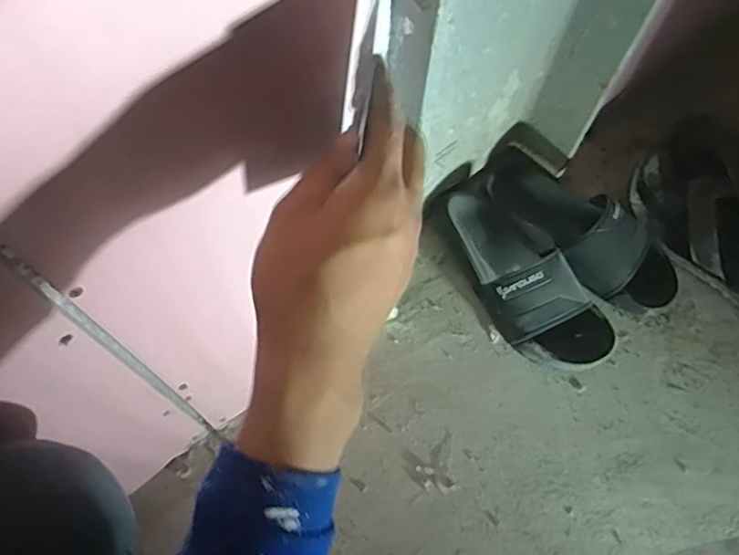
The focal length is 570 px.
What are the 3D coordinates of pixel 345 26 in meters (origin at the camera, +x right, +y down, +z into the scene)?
(-0.013, -0.136, 0.310)

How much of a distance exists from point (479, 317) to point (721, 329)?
298 mm

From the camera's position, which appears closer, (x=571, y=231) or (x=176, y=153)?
(x=176, y=153)

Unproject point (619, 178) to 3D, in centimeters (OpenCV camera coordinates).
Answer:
(34.9, -13.8, 79.6)

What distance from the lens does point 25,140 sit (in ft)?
0.724

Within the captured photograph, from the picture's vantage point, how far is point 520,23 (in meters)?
0.545

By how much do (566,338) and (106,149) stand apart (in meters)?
0.561

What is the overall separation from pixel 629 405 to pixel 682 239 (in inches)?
9.10

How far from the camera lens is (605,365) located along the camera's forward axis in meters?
0.687

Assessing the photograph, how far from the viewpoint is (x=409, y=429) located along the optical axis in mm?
650

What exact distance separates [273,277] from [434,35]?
16.5 centimetres

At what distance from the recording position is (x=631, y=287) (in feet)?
2.241

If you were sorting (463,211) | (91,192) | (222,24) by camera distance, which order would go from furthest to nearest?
(463,211)
(91,192)
(222,24)

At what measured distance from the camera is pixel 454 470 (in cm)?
63.0

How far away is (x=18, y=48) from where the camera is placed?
0.196 metres

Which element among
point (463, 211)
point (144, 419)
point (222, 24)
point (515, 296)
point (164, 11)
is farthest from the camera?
point (463, 211)

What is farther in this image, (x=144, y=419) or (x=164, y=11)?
(x=144, y=419)

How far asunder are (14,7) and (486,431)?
1.930 ft

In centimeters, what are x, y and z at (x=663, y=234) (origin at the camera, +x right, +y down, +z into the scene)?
(38.6, -5.7, 74.8)

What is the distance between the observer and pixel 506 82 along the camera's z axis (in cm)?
63.3

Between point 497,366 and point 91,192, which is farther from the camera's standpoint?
point 497,366

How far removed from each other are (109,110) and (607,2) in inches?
20.25

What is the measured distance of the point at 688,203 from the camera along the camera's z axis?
74.9cm
